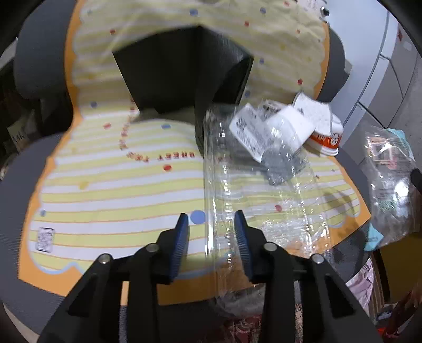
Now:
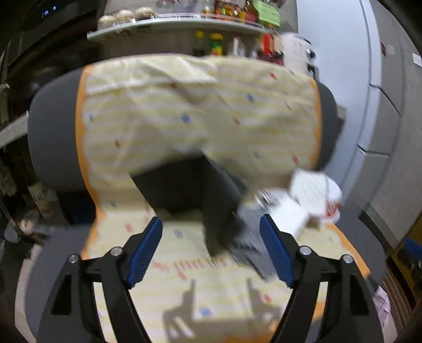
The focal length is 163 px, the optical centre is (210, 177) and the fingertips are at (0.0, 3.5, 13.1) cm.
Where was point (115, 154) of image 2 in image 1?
[108, 42]
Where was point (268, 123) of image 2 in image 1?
[278, 36]
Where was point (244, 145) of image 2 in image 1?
[251, 48]
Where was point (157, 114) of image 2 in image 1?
[164, 5]
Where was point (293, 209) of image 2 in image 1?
[298, 117]
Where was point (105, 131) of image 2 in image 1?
[102, 23]
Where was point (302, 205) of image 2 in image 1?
[307, 119]
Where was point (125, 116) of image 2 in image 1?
[128, 7]
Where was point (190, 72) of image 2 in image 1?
out of view
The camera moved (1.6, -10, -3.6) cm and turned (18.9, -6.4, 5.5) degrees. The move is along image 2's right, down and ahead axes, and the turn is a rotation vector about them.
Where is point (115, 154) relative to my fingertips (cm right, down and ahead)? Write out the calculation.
Same point in image 1: (108, 42)
Lens distortion: too large to triangulate
Estimated depth ≈ 27.8 cm
Right of the camera ≈ -18.7 cm
Down from the camera ≈ -4.5 cm
From the fingertips = (right, down, depth) − fingertips = (-18.7, -4.5, 27.8) − (0.0, 3.5, 13.1) = (-18.7, -8.0, 14.7) cm
Between the fingers? no
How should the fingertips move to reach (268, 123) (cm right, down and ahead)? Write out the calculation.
Same point in image 1: (278, 36)
Lens distortion: too large to triangulate
Estimated depth ≈ 31.5 cm
Right of the camera ≈ 12.4 cm
Down from the camera ≈ -11.5 cm
From the fingertips = (right, down, depth) − fingertips = (12.4, -11.5, 31.5) − (0.0, 3.5, 13.1) = (12.4, -15.0, 18.4) cm
Between the fingers? no
